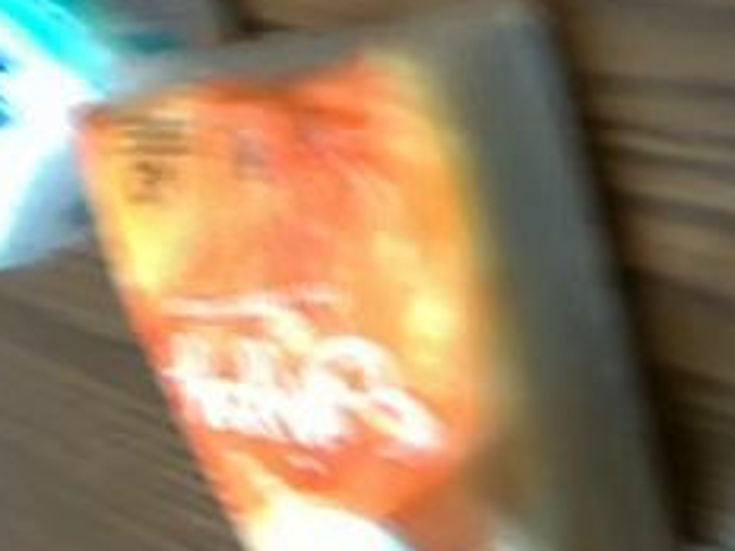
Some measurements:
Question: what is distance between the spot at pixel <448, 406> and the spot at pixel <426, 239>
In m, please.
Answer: 0.017

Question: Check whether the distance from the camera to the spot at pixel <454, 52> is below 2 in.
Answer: no

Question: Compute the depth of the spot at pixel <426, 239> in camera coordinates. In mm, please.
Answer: 96

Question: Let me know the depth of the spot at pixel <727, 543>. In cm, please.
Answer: 11.9

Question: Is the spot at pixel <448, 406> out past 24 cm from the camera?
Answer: no

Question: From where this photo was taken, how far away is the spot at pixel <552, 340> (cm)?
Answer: 10.5

